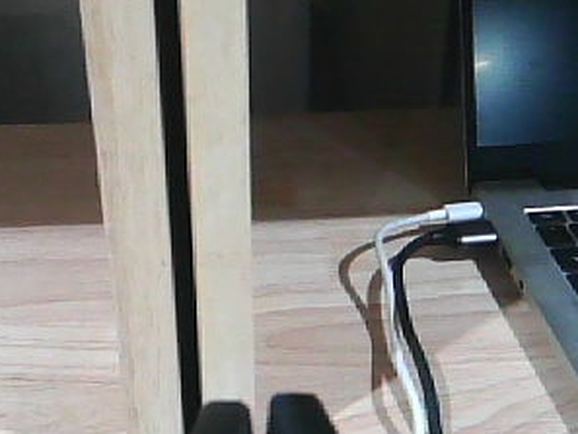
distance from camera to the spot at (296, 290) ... 42.1 cm.
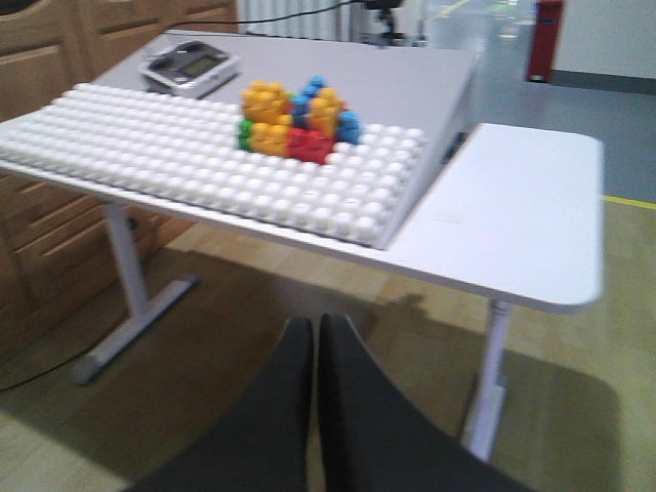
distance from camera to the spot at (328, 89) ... 77.1 cm.
